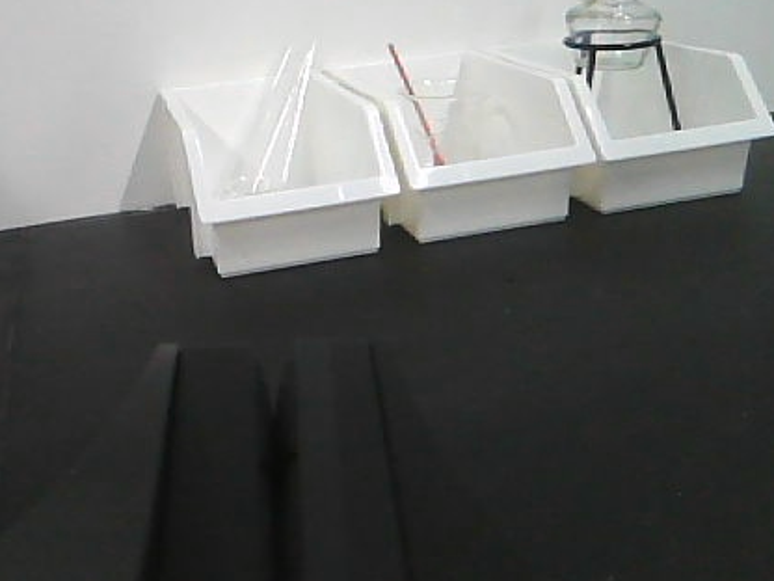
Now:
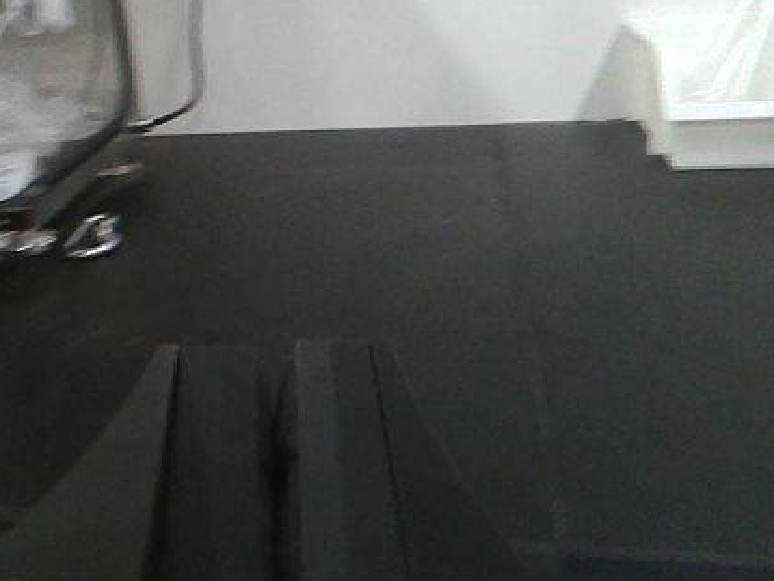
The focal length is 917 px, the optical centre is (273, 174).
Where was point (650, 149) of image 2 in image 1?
[196, 252]
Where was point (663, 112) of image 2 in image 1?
[200, 211]
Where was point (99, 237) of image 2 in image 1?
out of view
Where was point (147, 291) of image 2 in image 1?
out of view
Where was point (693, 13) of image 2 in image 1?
[229, 81]
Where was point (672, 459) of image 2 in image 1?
out of view
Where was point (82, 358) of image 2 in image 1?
out of view
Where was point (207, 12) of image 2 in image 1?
out of view
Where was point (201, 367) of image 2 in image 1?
on the gripper
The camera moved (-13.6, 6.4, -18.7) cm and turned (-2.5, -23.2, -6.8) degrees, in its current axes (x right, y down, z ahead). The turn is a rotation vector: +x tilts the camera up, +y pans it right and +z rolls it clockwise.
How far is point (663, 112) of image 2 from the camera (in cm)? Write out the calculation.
Same point in image 1: (200, 211)
Lens distortion: small
With the camera's turn undone = (200, 211) rotated by (2.5, 23.2, 6.8) degrees = (580, 185)
Shift in x = 580 − 663 = -83 px
Pixels from centre = 580 − 273 = 307 px
Depth = (focal length × move right − pixels from centre × move ahead) / shift = (917 × (-13.6) − 307 × (-18.7)) / (-83) = (-12471.2 − (-5740.9)) / (-83) = -6730.3 / (-83) = 81.1 cm
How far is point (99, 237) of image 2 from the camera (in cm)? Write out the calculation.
Same point in image 1: out of view, so can't triangulate
Estimated depth ≈ 78.7 cm
